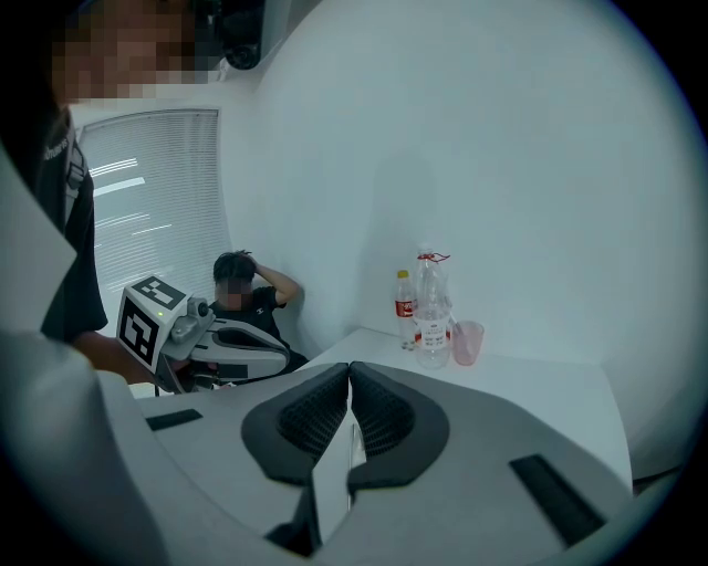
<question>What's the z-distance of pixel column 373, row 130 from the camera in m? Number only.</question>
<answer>0.401</answer>
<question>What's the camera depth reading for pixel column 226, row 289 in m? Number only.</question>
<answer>0.718</answer>
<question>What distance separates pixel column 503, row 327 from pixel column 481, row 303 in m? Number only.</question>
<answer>0.092</answer>
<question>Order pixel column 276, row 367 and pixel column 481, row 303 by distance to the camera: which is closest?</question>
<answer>pixel column 276, row 367</answer>
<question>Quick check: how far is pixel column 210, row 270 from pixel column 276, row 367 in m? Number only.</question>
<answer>1.171</answer>
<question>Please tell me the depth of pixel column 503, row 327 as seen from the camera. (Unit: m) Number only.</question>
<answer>0.332</answer>
